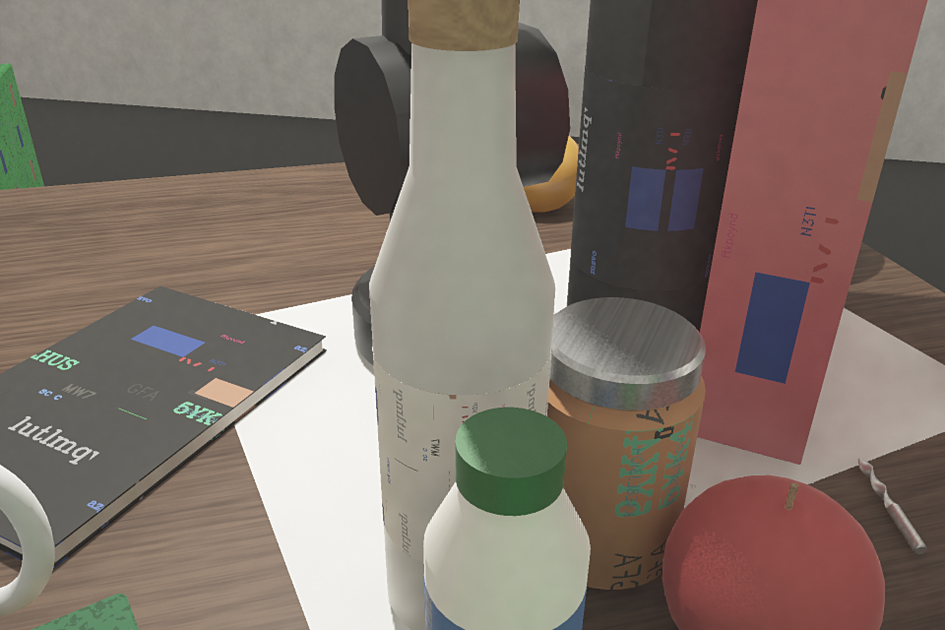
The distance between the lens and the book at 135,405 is 41.8cm.
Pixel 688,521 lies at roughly 28.9cm from the camera.
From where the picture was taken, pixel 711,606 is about 26.8cm away.
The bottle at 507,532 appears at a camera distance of 21.5cm.
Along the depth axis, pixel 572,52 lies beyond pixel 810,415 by 310.4cm.
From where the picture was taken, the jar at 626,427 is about 28.3cm away.
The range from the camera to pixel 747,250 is 35.9cm.
